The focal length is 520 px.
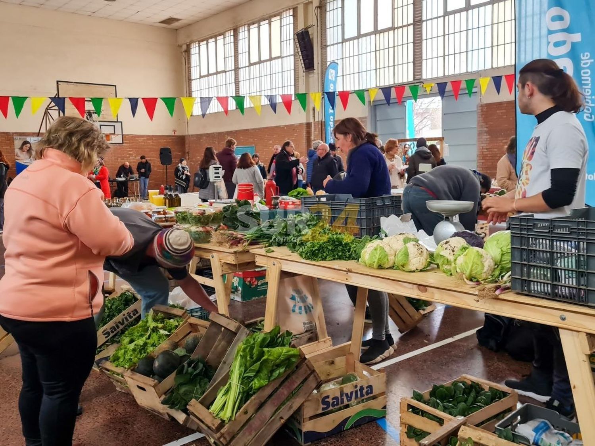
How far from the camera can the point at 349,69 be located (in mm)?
14445

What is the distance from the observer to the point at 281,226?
3.37 m

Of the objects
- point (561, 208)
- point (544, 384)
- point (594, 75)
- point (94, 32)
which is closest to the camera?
point (561, 208)

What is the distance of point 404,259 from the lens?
8.02 ft

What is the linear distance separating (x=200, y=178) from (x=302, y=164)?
146 inches

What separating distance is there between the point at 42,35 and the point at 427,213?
17694 mm

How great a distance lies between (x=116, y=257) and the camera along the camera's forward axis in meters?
2.94

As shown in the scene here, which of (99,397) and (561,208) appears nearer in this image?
(561,208)

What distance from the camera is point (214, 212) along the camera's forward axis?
4.03m

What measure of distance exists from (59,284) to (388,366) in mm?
2270

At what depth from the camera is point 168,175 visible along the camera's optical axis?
20781 millimetres

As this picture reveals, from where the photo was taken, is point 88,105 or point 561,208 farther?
point 88,105

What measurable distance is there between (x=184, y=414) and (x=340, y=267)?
1.05 m

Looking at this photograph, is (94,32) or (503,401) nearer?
(503,401)

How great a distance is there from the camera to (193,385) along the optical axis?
8.69 ft

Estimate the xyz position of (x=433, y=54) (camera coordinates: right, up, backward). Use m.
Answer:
(3.26, 4.04, -12.50)

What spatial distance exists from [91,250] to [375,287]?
1276mm

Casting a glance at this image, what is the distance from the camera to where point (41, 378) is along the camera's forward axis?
204cm

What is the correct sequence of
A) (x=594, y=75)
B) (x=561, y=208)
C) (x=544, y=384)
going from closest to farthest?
(x=561, y=208) < (x=544, y=384) < (x=594, y=75)

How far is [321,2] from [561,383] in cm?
1402

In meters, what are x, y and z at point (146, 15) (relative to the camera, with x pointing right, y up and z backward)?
(-5.39, 7.43, -18.66)

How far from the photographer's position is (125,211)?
3107mm

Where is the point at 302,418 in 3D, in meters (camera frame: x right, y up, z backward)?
(0.03, -0.94, -2.51)
